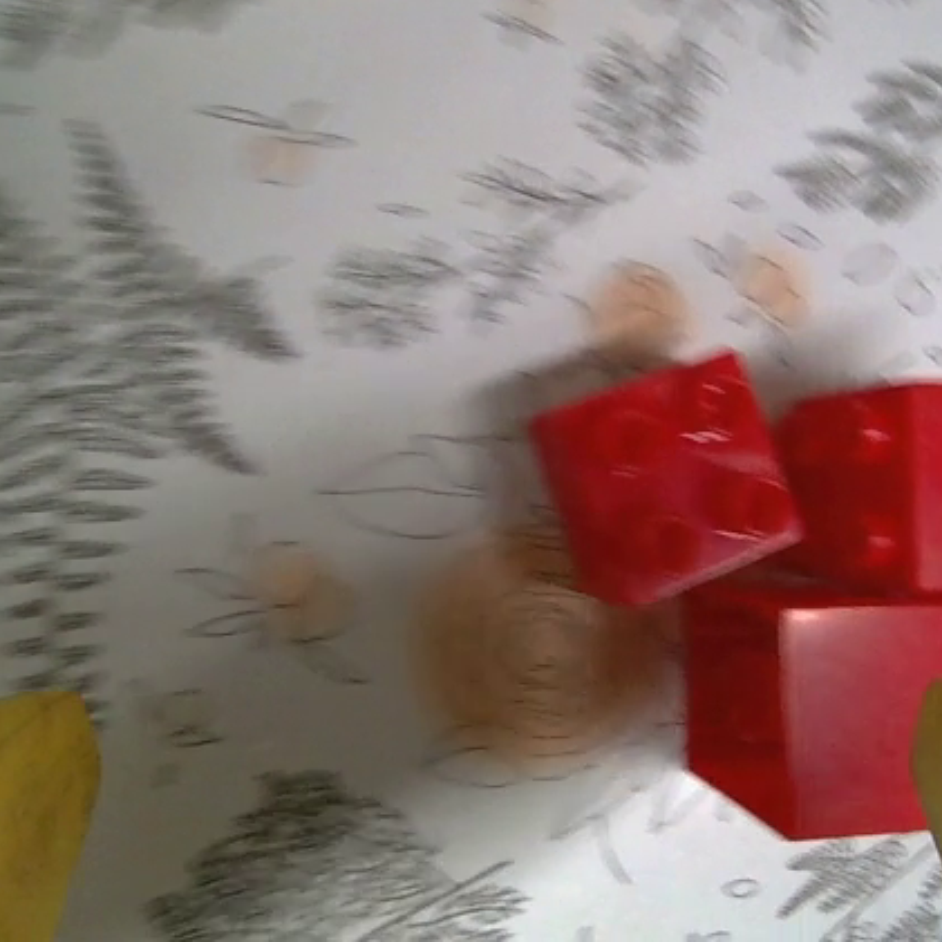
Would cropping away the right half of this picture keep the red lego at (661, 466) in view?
no
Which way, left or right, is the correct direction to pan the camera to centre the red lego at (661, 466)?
right
